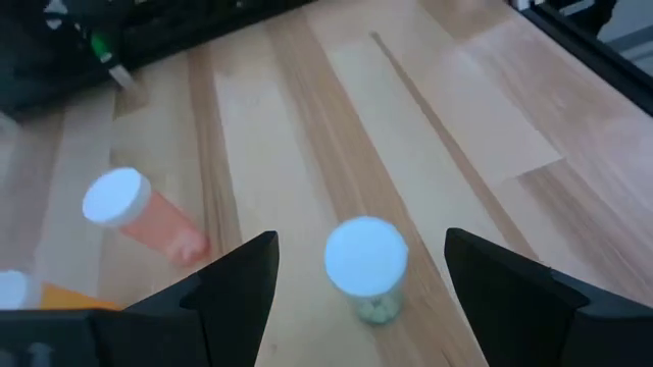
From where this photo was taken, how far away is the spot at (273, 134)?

About 8.7 in.

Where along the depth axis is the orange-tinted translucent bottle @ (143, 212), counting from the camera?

About 5.5 in.

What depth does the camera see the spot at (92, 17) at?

About 11.3 in.

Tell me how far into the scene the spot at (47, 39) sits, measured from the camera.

About 10.4 in.

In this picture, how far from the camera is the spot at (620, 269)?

About 5.5 in.

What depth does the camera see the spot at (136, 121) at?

About 10.2 in.

